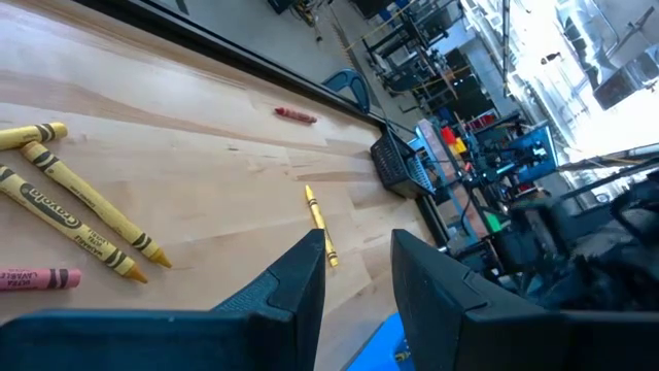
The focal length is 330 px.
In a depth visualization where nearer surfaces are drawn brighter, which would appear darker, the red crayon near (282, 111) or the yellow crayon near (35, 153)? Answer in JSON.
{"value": "the red crayon"}
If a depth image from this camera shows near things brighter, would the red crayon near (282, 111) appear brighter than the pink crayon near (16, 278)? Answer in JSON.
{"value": "no"}
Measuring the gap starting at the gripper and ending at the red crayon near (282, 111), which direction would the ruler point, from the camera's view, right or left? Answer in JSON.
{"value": "left"}
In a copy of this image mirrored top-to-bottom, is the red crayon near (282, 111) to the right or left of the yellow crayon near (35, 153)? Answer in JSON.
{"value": "right"}
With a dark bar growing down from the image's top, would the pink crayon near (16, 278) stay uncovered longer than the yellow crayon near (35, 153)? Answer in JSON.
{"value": "yes"}
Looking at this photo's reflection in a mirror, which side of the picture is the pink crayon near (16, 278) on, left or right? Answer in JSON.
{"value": "right"}
